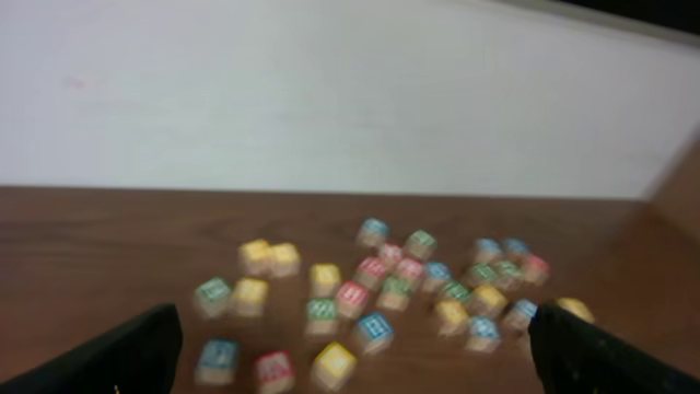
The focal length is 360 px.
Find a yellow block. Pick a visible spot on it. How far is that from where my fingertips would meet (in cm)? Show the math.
Where the fingertips would meet: pixel (349, 323), depth ~ 9.5 cm
Yellow block: pixel (336, 360), depth ~ 38.1 cm
Forward = object depth - fingertip depth = 38.1 - 9.5 = 28.6 cm
Right of the fingertips ~ -1.7 cm
Down from the fingertips ~ 14.2 cm
Distance = sqrt(forward**2 + right**2 + down**2) = sqrt(28.6**2 + (-1.7)**2 + 14.2**2) = 32.0 cm
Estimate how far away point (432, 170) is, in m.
0.70
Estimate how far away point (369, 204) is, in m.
0.67
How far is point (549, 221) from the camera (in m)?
0.77
